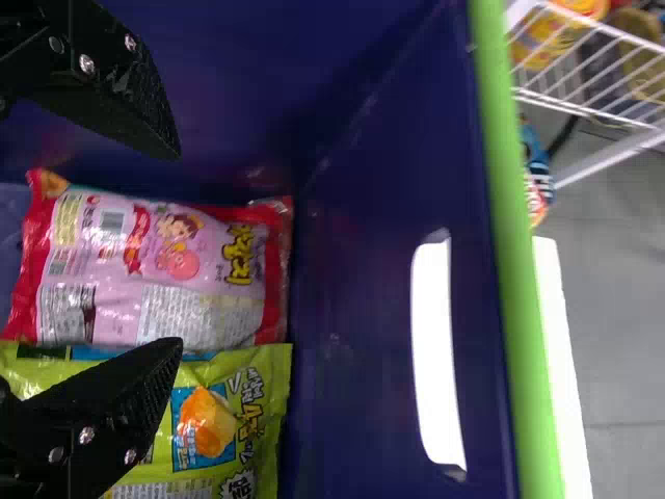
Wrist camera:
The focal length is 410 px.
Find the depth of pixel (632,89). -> approximately 36.9 cm
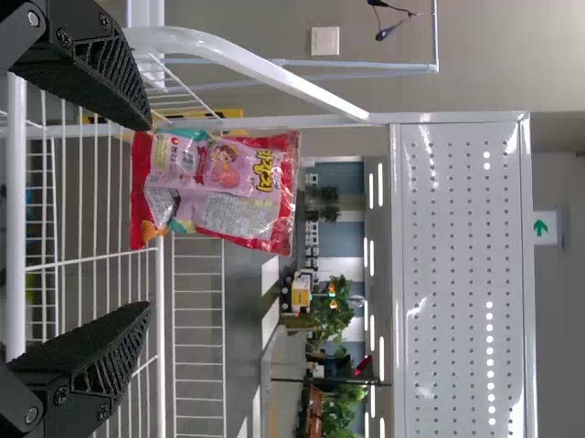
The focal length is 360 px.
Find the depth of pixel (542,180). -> approximately 222.8 cm
